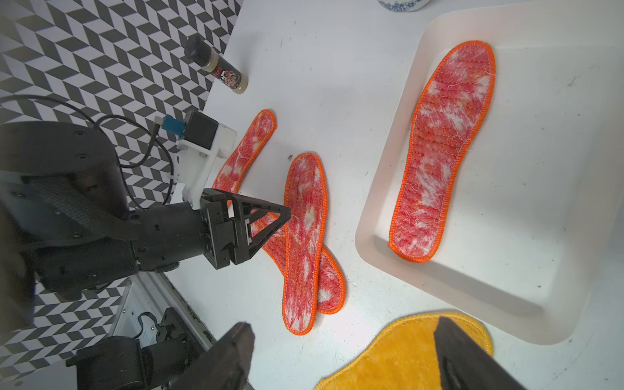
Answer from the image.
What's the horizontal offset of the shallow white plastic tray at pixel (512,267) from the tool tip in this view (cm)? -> right by 17.1 centimetres
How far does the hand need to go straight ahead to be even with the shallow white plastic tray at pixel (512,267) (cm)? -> about 9.6 centimetres
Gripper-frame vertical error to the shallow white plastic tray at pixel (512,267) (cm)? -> down by 5.3 centimetres
